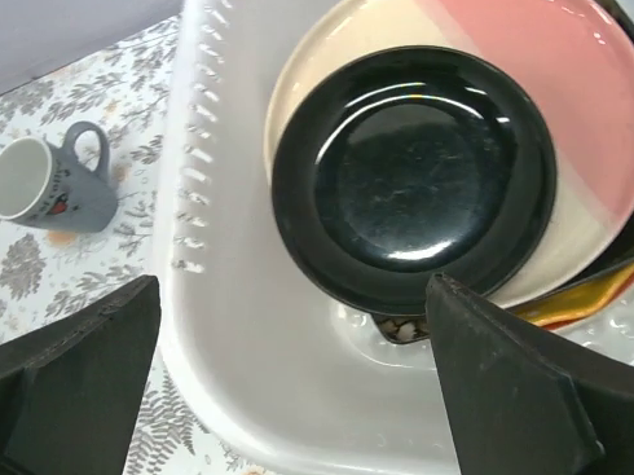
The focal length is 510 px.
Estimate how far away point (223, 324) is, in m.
0.254
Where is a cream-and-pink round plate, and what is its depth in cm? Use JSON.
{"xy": [509, 14], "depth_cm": 28.7}
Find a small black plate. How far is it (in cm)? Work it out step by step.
Pixel: (414, 171)
Endpoints: (275, 218), (550, 139)
Span in pixels = sqrt((550 - 275)^2 + (218 - 139)^2) = 286 px
Physical span: about 14.8 cm
Distance from the camera = focal length * physical span / span in pixels = 510 * 14.8 / 286 = 26.4 cm
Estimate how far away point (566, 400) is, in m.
0.072
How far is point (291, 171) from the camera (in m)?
0.292
